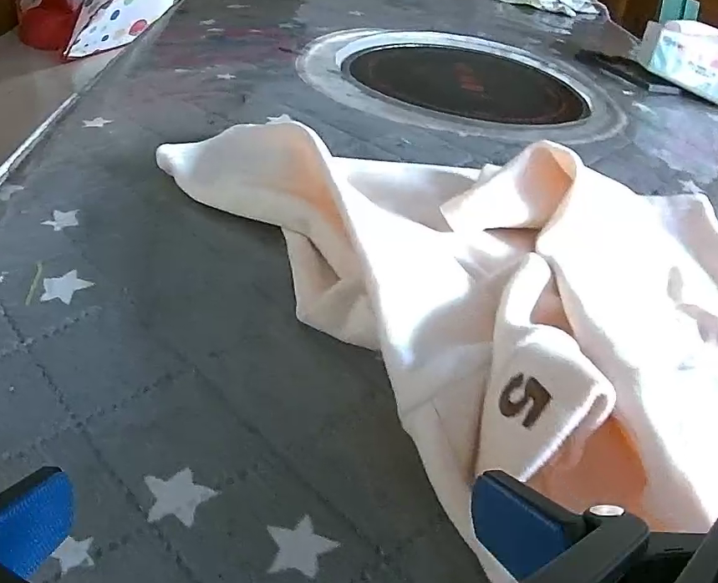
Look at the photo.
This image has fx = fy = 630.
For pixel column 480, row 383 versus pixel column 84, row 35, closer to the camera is pixel column 480, row 383.
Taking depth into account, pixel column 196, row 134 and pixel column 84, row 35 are two thousand six hundred five millimetres apart.
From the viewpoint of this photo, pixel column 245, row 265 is two hundred ninety-five millimetres away.
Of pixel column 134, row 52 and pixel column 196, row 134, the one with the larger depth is pixel column 134, row 52.
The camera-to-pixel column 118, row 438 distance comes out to two hundred six millimetres.
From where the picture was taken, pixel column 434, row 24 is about seven hundred twenty-eight millimetres away.
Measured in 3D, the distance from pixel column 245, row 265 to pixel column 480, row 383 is one hundred forty-four millimetres.
